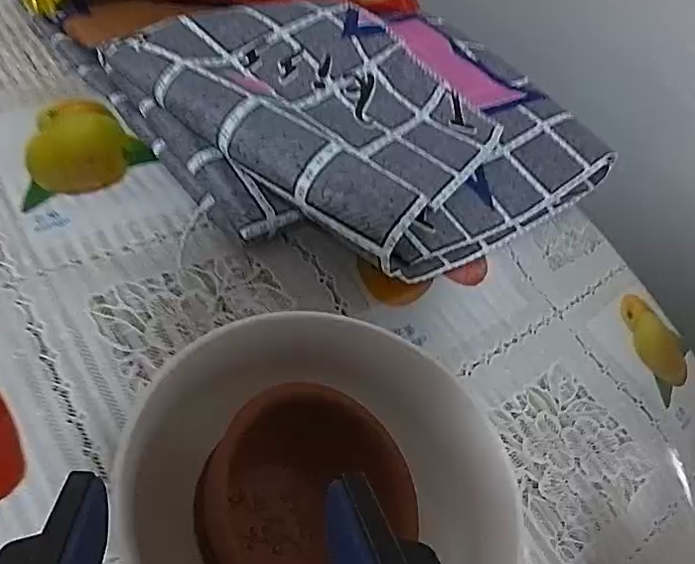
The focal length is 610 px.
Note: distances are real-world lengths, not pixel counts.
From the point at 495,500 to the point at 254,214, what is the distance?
0.502 feet

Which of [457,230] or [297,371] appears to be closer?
[297,371]

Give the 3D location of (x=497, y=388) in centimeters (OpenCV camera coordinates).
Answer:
(7.2, 4.8, 27.8)

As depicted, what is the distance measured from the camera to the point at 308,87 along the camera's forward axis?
316mm

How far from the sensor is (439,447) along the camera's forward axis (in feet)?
0.642

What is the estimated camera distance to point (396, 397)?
20.1cm

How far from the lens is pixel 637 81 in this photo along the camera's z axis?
45.5 cm

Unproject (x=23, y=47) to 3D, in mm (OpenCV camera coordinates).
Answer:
(-192, -152, 321)

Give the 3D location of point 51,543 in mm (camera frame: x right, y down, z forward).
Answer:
(-45, 41, 81)

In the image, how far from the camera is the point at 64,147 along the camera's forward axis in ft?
0.897

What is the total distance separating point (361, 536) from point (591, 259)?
319mm

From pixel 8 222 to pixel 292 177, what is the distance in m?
0.127

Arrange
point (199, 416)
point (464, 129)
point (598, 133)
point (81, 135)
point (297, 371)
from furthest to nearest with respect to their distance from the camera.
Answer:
point (598, 133), point (464, 129), point (81, 135), point (297, 371), point (199, 416)

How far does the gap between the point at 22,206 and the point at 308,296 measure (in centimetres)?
13.6

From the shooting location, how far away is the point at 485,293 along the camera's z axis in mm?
314

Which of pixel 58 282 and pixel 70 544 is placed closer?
pixel 70 544

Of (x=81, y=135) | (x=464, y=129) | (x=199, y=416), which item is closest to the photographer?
(x=199, y=416)

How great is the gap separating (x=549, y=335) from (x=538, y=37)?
32.5cm

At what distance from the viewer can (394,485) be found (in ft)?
0.604

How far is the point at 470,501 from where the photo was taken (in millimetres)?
185

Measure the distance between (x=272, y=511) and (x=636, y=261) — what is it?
0.454 meters

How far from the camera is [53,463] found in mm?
186

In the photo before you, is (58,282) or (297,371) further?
(58,282)
